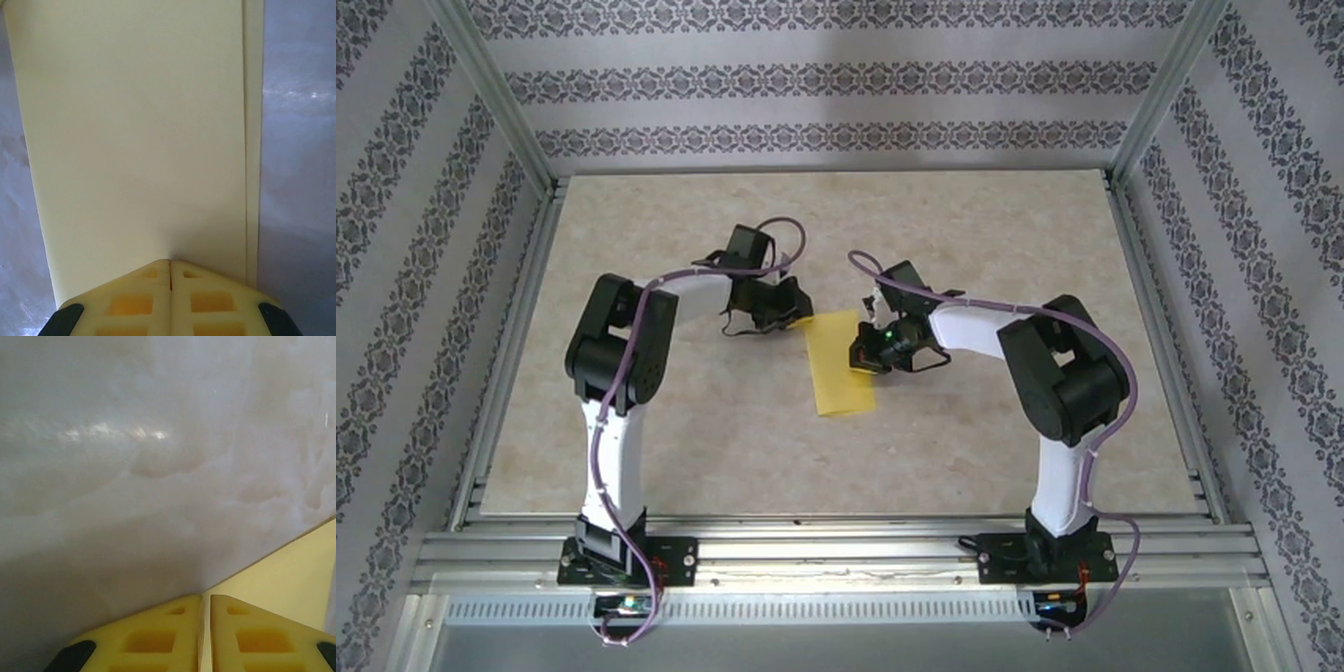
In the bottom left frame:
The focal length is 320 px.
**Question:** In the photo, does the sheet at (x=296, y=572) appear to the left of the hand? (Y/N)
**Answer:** N

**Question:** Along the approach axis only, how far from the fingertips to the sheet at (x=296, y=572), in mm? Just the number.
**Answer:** 35

